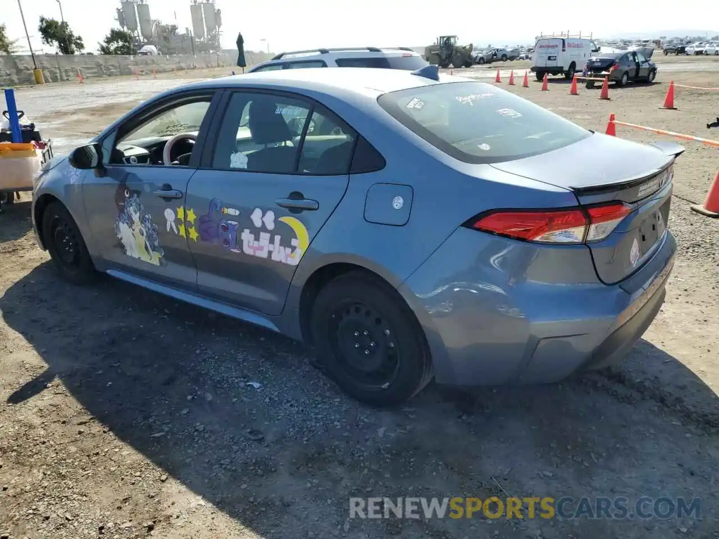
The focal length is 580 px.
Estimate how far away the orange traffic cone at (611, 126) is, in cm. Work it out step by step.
Endpoints: (610, 113), (610, 135)
Actual size: about 36.9 cm
Size in the image = 135 - 113 = 22 px
Distance from the camera = focal length * actual size / size in the image = 580 * 36.9 / 22 = 972.8 cm
